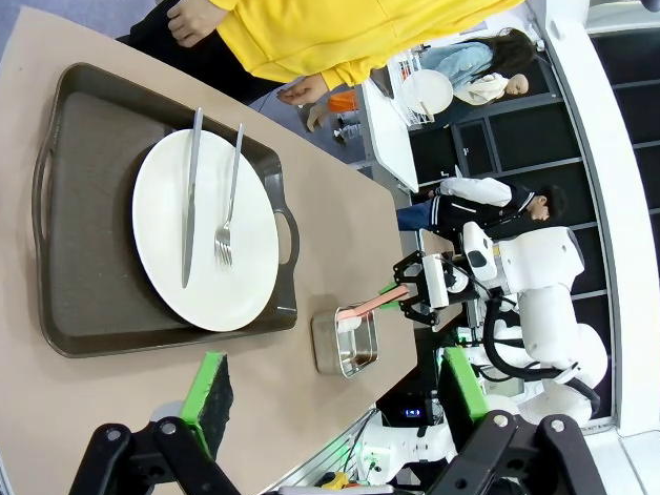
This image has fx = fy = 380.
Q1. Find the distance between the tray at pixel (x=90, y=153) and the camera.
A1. 33.1 centimeters

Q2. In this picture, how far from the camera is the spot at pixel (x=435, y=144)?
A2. 413.9 centimeters

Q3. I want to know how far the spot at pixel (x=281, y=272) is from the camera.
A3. 58.9 centimeters

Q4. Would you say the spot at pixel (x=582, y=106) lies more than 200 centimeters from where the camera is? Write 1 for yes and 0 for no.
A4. 1

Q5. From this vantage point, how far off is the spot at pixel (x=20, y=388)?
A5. 22.5 centimeters

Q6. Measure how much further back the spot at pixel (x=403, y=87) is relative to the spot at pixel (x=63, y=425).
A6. 145.2 centimeters

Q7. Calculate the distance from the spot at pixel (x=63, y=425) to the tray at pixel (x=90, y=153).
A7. 26.5 centimeters

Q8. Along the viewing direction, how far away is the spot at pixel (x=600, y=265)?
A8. 332.1 centimeters

